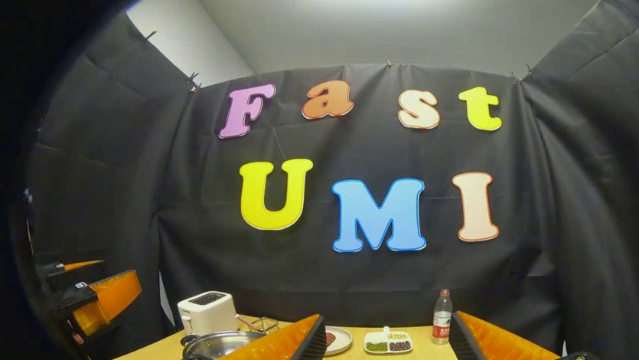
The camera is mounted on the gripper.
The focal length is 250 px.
Please tell me the depth of the white toaster at pixel (x=206, y=312) as seen from the camera. Give it in cm. Digits only.
63.5
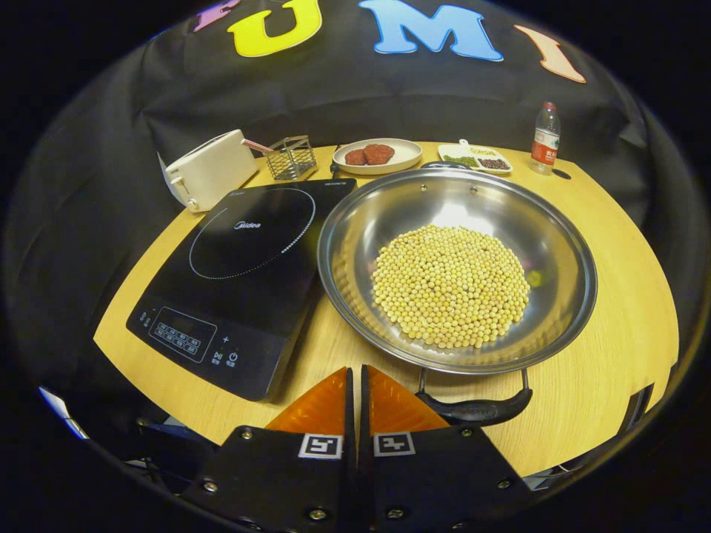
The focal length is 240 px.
Please tell me the depth of the pot at pixel (x=458, y=266) as seen from the camera. Give it in cm. Digits only.
25.0
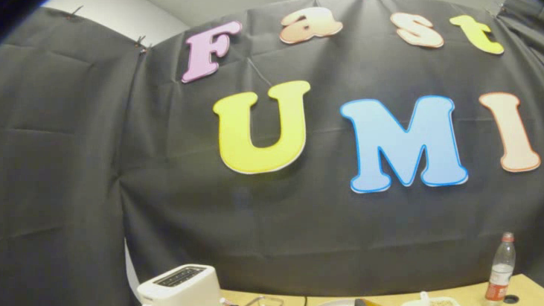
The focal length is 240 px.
Please tell me the depth of point (x=278, y=77) as seen from the camera. Give it in cm. Digits only.
85.6
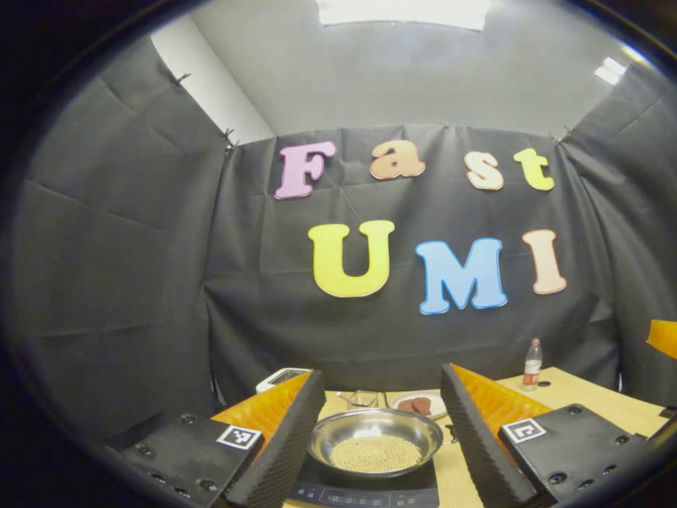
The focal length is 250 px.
Please tell me the depth of the steel pot at pixel (x=375, y=443) as seen from the camera. Give it in cm. Digits only.
40.6
